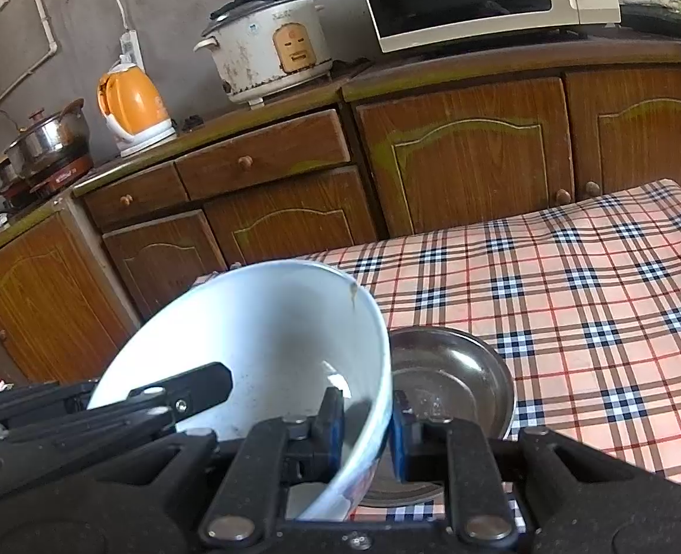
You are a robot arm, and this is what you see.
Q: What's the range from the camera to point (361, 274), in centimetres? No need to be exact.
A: 66 centimetres.
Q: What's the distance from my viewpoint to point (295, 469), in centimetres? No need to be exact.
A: 9 centimetres.
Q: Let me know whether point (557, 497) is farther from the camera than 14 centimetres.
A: No.
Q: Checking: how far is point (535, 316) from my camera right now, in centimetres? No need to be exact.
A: 47 centimetres.
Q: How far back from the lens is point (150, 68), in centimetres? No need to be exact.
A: 128 centimetres.
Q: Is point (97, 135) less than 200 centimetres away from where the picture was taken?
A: Yes.
